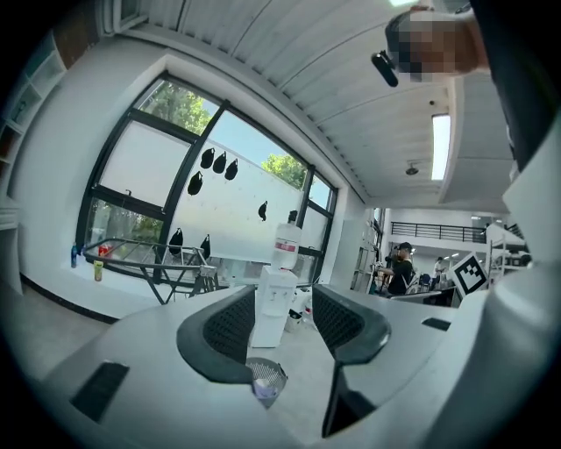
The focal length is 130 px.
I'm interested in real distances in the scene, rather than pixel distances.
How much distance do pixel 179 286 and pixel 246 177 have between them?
1.47 m

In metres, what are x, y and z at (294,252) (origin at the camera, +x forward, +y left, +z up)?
(1.257, -0.113, -0.287)

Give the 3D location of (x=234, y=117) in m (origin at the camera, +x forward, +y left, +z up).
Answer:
(1.404, 0.637, 1.369)

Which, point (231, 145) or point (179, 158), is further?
point (231, 145)

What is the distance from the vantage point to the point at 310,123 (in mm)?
1629

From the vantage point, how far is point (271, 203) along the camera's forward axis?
1.85m

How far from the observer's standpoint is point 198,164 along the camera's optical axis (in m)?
1.21

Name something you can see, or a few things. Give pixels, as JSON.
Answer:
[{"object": "basket", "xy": [266, 380]}]

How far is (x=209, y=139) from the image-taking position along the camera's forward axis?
1241mm

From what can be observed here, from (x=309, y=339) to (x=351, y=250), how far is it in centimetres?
165.1

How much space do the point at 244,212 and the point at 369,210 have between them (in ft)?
12.82

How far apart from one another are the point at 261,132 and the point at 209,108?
2.497ft

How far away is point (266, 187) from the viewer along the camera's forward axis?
178.1 cm

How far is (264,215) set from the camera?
1.80 m

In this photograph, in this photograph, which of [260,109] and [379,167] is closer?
[260,109]

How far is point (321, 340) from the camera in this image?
1325 mm

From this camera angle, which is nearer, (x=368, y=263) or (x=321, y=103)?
(x=321, y=103)

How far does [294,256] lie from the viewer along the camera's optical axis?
1250mm
